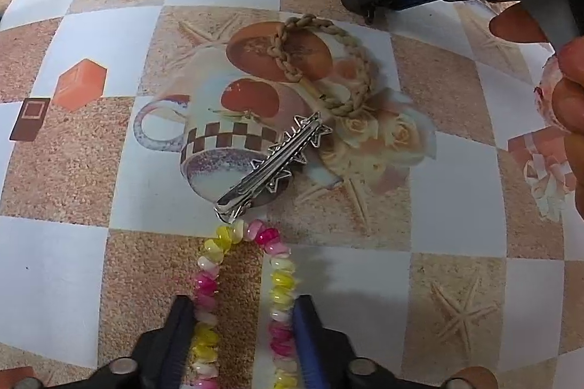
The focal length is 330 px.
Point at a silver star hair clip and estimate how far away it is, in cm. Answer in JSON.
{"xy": [265, 176], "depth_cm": 13.2}
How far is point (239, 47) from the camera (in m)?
0.151
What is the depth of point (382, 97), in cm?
14.8
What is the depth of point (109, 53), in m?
0.149
